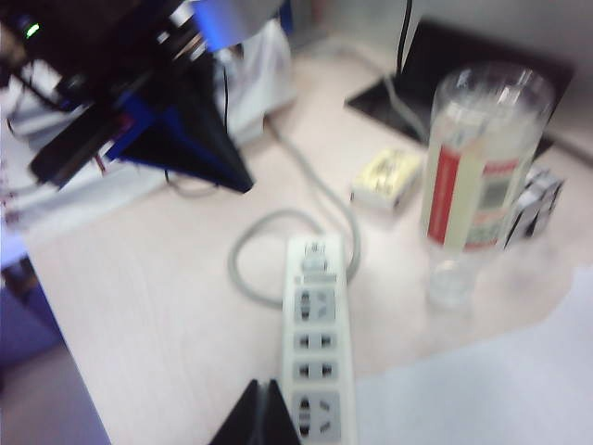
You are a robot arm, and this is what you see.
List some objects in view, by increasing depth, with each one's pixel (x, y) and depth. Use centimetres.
1. clear plastic cup: [489, 120], 23.6 cm
2. white power strip: [317, 387], 31.2 cm
3. white paper sheet: [534, 385], 33.0 cm
4. yellow small box: [389, 178], 46.4 cm
5. black laptop: [437, 49], 58.4 cm

